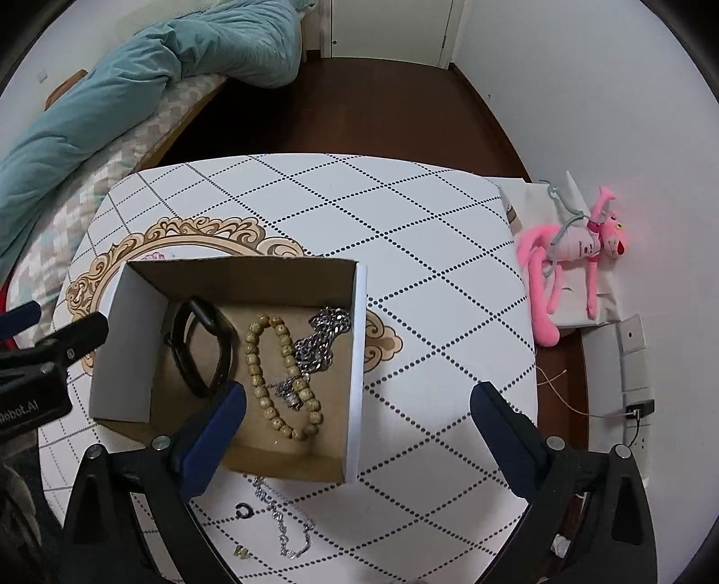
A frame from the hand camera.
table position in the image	(427, 234)
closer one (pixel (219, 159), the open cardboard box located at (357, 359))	open cardboard box located at (357, 359)
